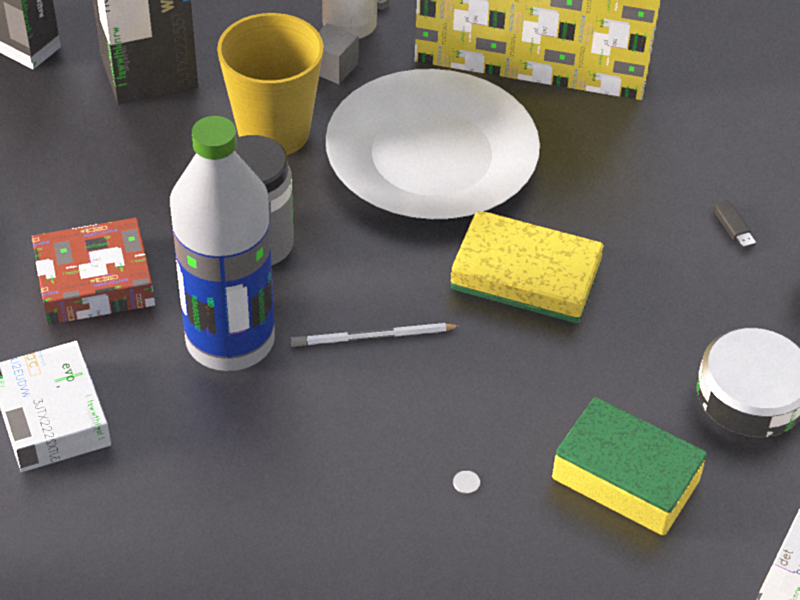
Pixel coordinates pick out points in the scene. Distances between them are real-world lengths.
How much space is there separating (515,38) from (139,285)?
41.4cm

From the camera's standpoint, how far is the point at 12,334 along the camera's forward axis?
52.70 inches

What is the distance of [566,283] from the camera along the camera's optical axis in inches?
53.29

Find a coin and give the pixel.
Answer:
(466, 482)

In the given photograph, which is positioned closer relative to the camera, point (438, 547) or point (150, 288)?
point (438, 547)

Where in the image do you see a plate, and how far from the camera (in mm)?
[432,143], 1484 mm

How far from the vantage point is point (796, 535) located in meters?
1.192

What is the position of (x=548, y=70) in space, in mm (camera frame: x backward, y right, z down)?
(-1530, 133, -205)

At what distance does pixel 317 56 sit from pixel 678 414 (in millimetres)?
426

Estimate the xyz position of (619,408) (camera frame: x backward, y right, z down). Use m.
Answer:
(-1.306, 0.168, 0.083)

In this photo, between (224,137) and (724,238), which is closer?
(224,137)

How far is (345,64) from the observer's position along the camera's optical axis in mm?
1531

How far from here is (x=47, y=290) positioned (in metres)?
1.332

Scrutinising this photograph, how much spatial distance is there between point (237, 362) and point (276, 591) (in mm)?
200

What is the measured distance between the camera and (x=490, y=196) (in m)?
1.430

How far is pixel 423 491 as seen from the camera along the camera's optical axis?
125.2 cm

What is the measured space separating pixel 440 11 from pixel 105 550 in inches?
22.73

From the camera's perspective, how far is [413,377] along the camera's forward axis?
4.333 ft
